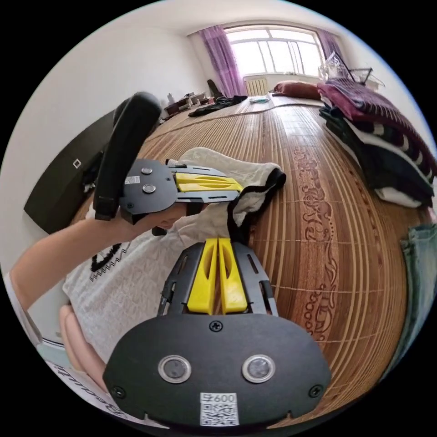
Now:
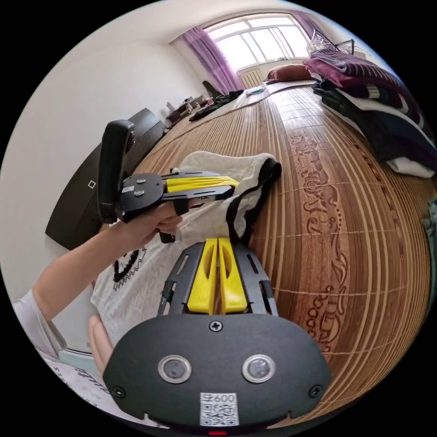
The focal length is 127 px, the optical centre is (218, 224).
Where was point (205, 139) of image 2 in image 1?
[206, 137]
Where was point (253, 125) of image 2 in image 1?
[256, 133]
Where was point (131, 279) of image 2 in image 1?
[111, 270]
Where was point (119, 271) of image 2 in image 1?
[98, 261]
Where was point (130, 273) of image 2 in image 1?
[110, 263]
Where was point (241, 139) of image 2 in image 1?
[243, 144]
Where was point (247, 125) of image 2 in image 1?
[250, 132]
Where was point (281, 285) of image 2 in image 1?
[281, 283]
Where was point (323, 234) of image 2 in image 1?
[319, 242]
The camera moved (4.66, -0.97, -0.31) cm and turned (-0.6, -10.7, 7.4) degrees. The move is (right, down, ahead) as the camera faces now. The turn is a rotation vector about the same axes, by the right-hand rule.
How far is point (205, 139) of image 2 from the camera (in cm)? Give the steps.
Match in image 1: (206, 137)
Lens distortion: too large to triangulate
Depth ≈ 51.5 cm
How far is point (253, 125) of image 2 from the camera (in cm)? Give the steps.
Match in image 1: (256, 133)
Lens distortion: too large to triangulate
Depth ≈ 37.2 cm
